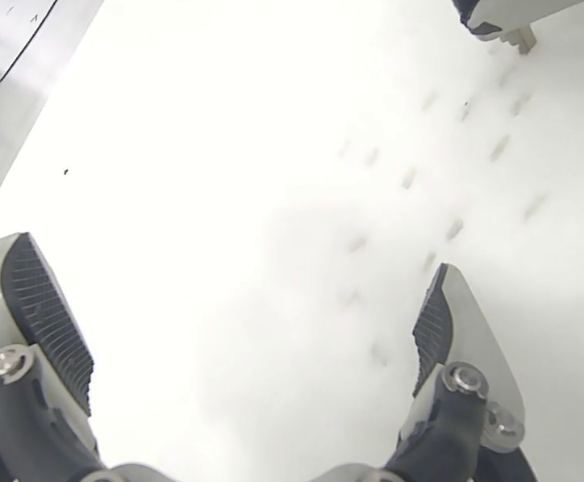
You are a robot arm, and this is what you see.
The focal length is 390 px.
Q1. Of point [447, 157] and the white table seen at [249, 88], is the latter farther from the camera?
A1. Yep

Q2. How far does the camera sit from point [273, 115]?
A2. About 19 centimetres

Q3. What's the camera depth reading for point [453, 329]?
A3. About 10 centimetres

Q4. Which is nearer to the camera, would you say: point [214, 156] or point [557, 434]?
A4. Point [557, 434]

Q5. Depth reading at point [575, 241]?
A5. About 12 centimetres

